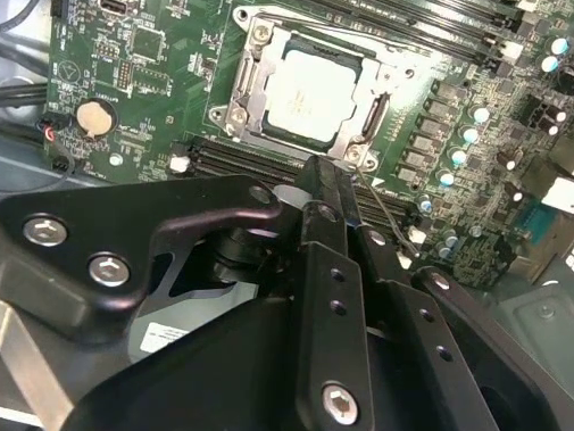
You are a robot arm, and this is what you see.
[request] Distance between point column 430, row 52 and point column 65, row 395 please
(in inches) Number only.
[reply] 9.3
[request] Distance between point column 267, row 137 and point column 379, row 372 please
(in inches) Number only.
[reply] 7.7
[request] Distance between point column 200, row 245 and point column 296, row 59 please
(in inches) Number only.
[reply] 6.2
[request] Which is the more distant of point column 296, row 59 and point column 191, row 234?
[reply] point column 296, row 59
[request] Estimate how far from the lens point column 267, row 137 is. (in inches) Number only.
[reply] 10.2
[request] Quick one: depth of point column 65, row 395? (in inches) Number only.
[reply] 2.4
